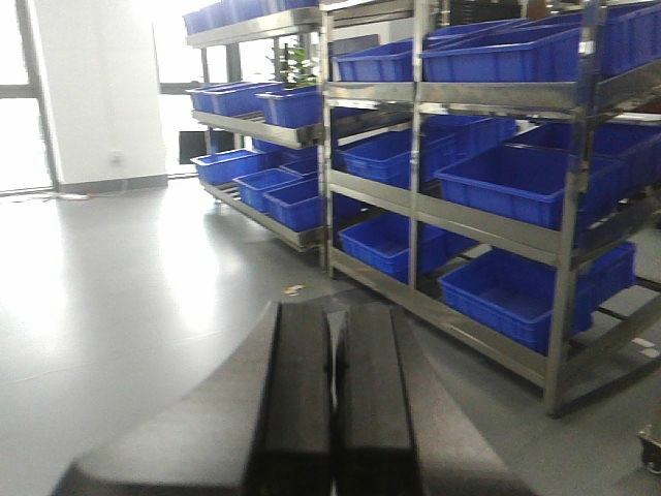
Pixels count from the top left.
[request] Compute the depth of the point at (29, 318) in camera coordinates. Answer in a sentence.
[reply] The distance between the lens and the point at (29, 318) is 7.9 feet.
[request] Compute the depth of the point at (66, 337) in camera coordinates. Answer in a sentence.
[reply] The distance between the lens and the point at (66, 337) is 7.3 feet.
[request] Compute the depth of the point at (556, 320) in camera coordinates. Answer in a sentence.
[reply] The distance between the lens and the point at (556, 320) is 5.0 feet.
